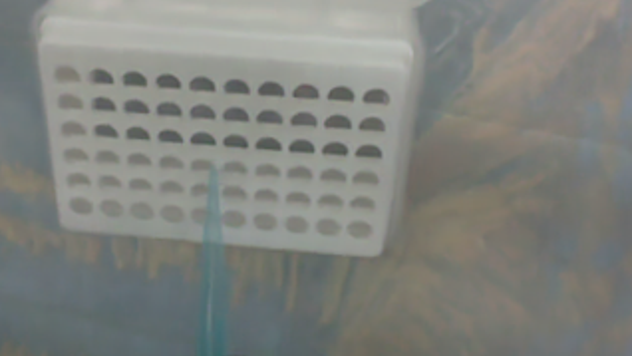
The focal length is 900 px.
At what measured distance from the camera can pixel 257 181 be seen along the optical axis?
0.289 meters

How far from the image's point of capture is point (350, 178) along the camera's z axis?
0.287 m

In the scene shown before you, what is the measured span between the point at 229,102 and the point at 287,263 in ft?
0.434

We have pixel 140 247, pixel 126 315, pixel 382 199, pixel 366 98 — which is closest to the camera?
pixel 366 98

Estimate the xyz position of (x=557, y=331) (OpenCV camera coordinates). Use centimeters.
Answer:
(10.2, 6.5, 40.3)

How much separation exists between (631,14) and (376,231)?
111 millimetres

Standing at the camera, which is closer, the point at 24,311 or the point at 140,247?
the point at 140,247

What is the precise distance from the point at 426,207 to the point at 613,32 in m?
0.098

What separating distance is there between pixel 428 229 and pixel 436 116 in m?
0.056

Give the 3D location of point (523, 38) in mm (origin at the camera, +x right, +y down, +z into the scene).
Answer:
(71, -48, 316)

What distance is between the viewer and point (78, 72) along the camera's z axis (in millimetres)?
267

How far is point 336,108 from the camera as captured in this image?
27.0 centimetres

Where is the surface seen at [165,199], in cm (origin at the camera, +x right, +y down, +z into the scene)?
(-5.0, 0.7, 29.6)

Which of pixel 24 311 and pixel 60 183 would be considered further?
pixel 24 311

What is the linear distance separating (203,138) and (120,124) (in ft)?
0.088

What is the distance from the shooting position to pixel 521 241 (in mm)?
373

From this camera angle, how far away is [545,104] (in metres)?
0.332

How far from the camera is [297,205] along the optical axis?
0.295 m

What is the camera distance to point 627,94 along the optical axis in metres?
0.328

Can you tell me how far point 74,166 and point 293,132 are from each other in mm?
74

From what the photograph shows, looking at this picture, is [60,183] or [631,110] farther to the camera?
[631,110]

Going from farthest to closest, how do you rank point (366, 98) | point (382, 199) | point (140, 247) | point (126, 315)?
point (126, 315) > point (140, 247) > point (382, 199) > point (366, 98)

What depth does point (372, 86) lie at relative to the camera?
0.265 m
